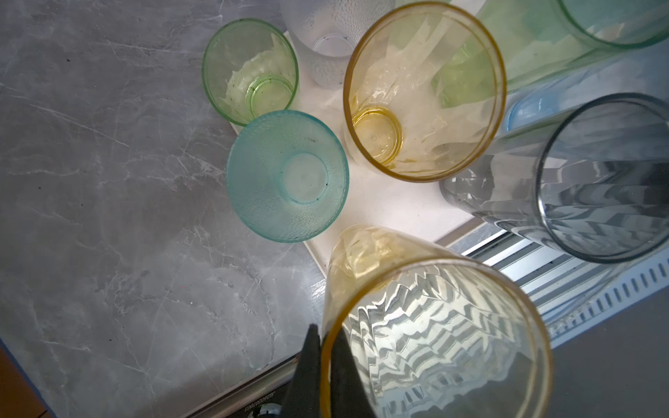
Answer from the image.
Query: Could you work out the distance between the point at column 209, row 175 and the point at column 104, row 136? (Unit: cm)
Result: ~12.5 cm
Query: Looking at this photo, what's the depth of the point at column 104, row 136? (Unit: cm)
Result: About 26.7 cm.
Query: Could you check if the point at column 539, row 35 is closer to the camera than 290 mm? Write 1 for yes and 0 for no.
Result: 1
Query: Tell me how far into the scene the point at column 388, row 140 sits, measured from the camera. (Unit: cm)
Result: Looks like 25.7 cm.
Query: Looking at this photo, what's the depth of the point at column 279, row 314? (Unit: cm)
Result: It's 28.5 cm away.
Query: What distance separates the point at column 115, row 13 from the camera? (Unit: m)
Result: Close to 0.253 m.
